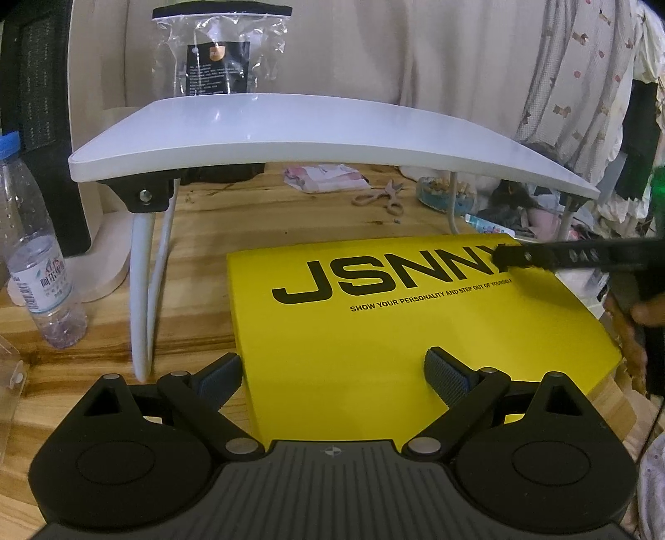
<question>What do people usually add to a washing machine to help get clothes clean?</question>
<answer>People usually add laundry detergent.</answer>
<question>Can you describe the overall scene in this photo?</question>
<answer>A black gripper faces a wooden tabletop holding a yellow box with black lettering and a white folding-leg stand. A plastic bottle, a pair of scissors and other small items are spread around the table. Pale curtains and hanging fabric are in the background.</answer>
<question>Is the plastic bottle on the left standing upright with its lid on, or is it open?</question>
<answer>It is standing up with its lid on.</answer>
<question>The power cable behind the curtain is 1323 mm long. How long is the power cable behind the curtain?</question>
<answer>The power cable is 1323 mm long.</answer>
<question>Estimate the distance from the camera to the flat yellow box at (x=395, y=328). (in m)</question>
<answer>Approximately 0.168 m</answer>
